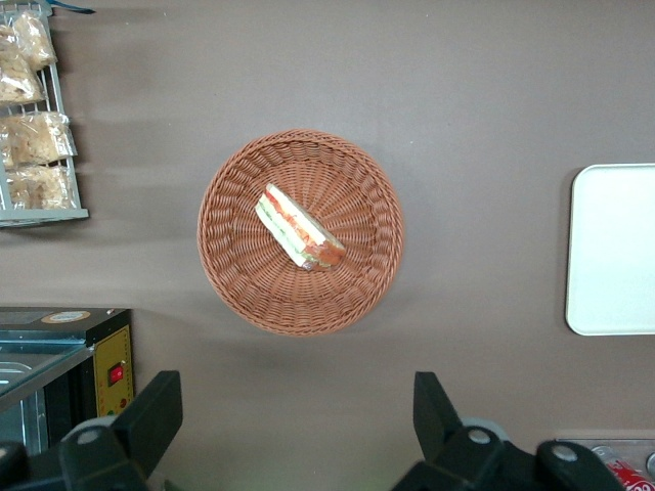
Compute the depth of the tray seen at (615, 251) in camera coordinates.
[A] 0.07 meters
[B] 0.14 meters
[C] 0.29 meters
[D] 0.61 meters

[D] 0.61 meters

camera to the sandwich seen at (299, 230) distance pls
[A] 0.73 meters
[B] 0.51 meters
[C] 0.35 meters
[D] 1.05 meters

[B] 0.51 meters

Tell me how far into the scene the spot at (323, 420) sits, measured from the camera.
[A] 0.17 meters
[B] 0.33 meters
[C] 0.65 meters

[C] 0.65 meters

how far away is the basket seen at (230, 276) from the camera in this shot
[A] 0.34 meters
[B] 0.59 meters
[C] 0.19 meters

[B] 0.59 meters

Guess how far the spot at (179, 297) is from the lens.
[A] 2.35 meters
[B] 1.22 meters
[C] 0.63 meters

[C] 0.63 meters

Tell me the distance from the viewpoint to the spot at (334, 120).
[A] 0.59 meters
[B] 0.35 meters

[A] 0.59 meters

How much more remote from the camera is the spot at (442, 60) than the spot at (438, 405)?
[A] 0.68 meters
[B] 0.46 meters
[C] 0.99 meters

[B] 0.46 meters

